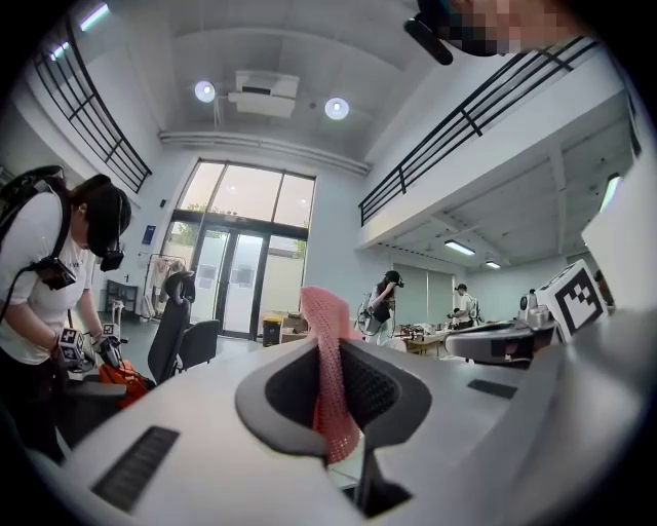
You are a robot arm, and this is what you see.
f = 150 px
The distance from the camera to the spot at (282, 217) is 3.48 m.
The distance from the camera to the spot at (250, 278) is 3.06 m.
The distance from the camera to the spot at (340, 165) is 3.65 m.
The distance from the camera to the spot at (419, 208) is 1.91 m.
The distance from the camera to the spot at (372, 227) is 3.02 m.
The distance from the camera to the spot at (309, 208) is 3.72 m.
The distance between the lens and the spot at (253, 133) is 3.08 m.
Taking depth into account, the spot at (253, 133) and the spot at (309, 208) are 2.52 m apart.
